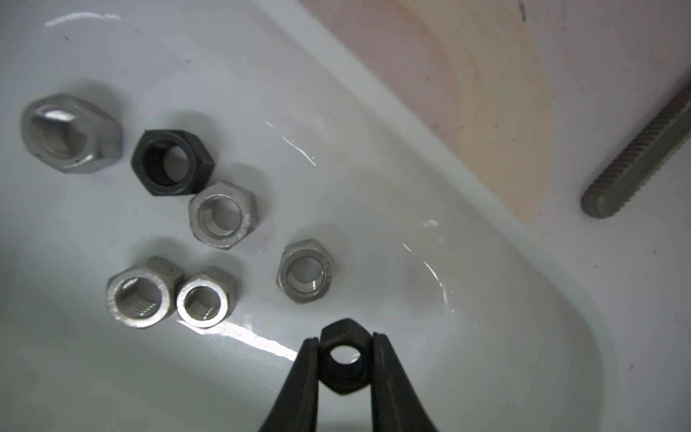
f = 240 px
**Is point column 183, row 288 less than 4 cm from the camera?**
no

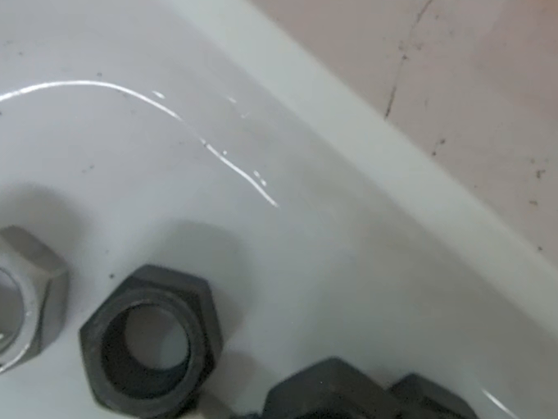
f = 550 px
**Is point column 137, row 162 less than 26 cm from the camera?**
yes

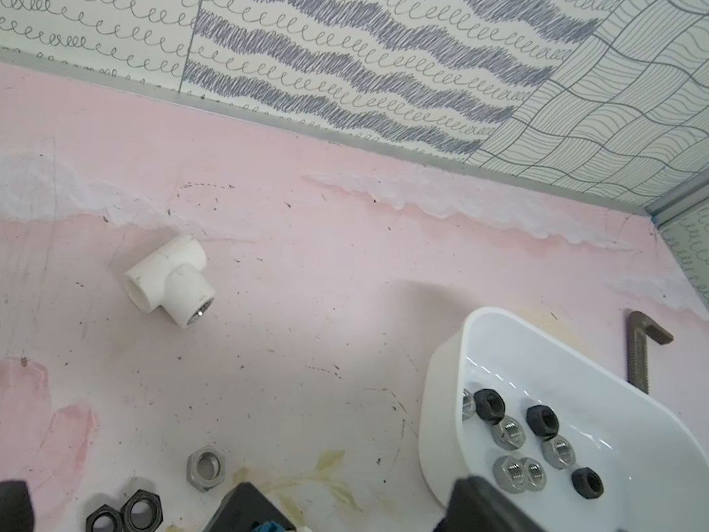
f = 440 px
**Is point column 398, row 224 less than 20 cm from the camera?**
no

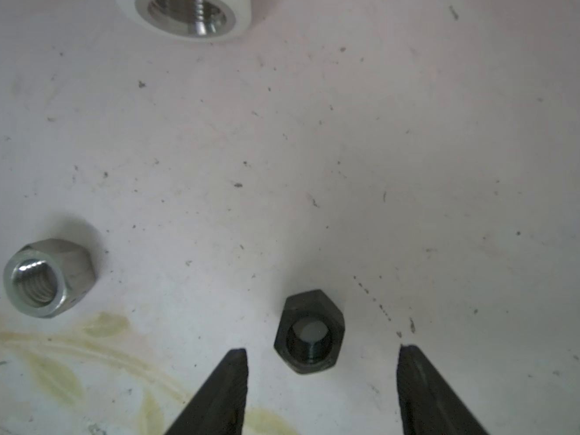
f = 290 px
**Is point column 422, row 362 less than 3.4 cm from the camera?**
no

